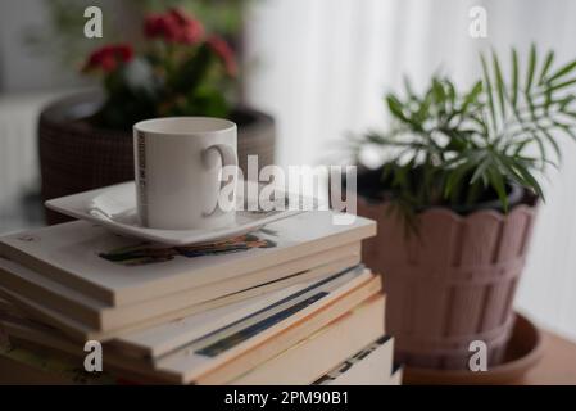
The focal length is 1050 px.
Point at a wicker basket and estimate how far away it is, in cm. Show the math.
Pixel: (113, 147)
Opposite edges: (41, 154), (272, 134)
Span in the image = √((272 - 41)² + (154 - 134)²) = 232 px
True span ≈ 18.4 cm
Depth = focal length × true span / span in the image = 1050 × 18.4 / 232 = 83.3 cm
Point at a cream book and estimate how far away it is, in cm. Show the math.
Pixel: (322, 348)
Opposite edges: (234, 384), (384, 314)
Span in the image = √((384 - 234)² + (384 - 314)²) = 166 px
True span ≈ 10.5 cm
Depth = focal length × true span / span in the image = 1050 × 10.5 / 166 = 66.4 cm
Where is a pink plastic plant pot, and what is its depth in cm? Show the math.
Pixel: (449, 280)
Opposite edges: (417, 366), (477, 211)
Span in the image = √((477 - 417)² + (366 - 211)²) = 166 px
True span ≈ 12.3 cm
Depth = focal length × true span / span in the image = 1050 × 12.3 / 166 = 77.8 cm
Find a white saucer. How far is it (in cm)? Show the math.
Pixel: (127, 220)
Opposite edges: (45, 204), (317, 207)
Span in the image = √((317 - 45)² + (207 - 204)²) = 272 px
True span ≈ 17.3 cm
Depth = focal length × true span / span in the image = 1050 × 17.3 / 272 = 66.8 cm
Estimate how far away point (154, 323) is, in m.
0.598
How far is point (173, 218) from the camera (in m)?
0.639
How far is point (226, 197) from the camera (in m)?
0.650
